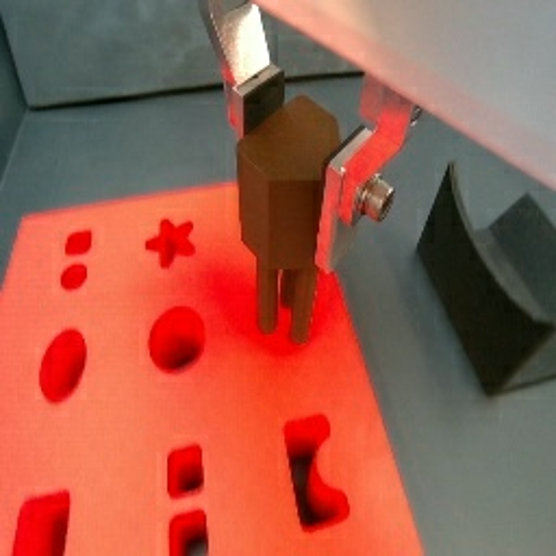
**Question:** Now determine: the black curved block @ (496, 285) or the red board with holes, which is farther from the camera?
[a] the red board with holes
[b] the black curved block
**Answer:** b

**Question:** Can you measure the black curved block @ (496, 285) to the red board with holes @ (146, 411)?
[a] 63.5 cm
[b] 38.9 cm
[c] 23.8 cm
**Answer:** c

